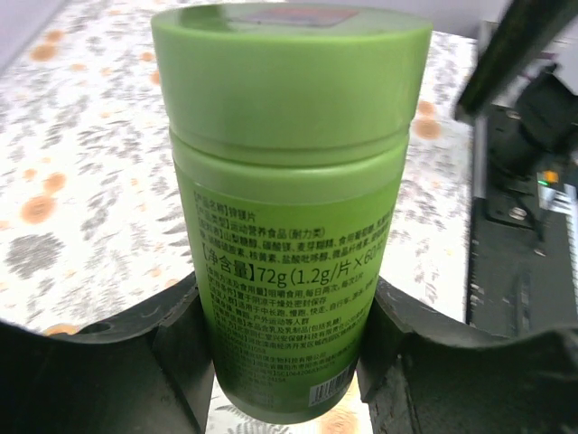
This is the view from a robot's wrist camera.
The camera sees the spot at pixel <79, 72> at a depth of 538mm.
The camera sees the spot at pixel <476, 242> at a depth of 430mm.
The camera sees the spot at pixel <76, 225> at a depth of 422mm.
